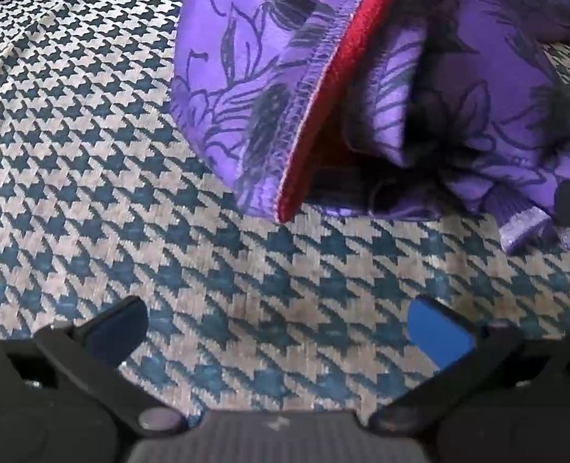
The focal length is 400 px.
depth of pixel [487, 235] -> Maybe 188 mm.
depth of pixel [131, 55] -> Maybe 261 mm.
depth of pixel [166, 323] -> Maybe 167 mm.
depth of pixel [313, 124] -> Maybe 124 mm.
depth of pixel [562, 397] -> Maybe 57 mm.
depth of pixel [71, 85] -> Maybe 249 mm.
